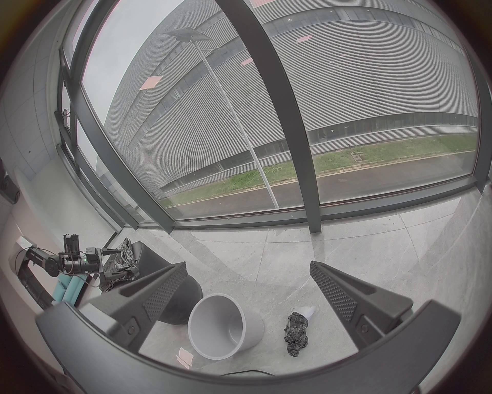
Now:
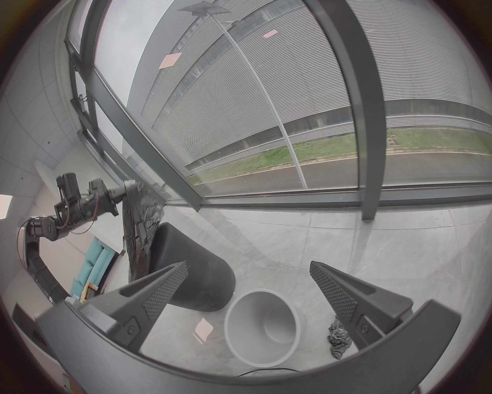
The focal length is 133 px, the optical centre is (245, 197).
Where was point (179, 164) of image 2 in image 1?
[152, 186]
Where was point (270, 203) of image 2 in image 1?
[233, 223]
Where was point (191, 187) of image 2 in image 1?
[163, 210]
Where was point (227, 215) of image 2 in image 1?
[196, 236]
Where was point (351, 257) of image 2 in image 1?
[301, 266]
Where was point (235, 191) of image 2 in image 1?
[203, 214]
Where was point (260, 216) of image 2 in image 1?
[224, 236]
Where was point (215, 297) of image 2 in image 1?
[183, 308]
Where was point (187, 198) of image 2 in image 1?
[160, 221]
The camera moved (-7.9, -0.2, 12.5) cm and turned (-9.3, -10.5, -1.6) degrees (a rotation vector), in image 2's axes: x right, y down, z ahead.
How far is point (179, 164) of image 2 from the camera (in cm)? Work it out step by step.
In image 1: (152, 186)
Lens distortion: too large to triangulate
Estimated depth ≈ 111.8 cm
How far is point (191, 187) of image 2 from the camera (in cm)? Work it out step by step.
In image 1: (163, 210)
Lens distortion: too large to triangulate
Estimated depth ≈ 137.0 cm
